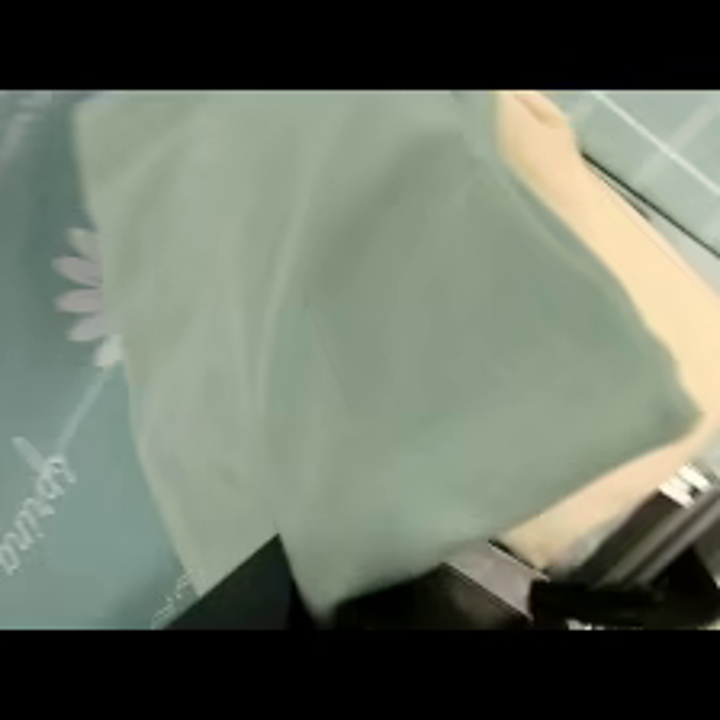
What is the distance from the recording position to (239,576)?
15.6cm

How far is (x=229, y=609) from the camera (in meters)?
0.14
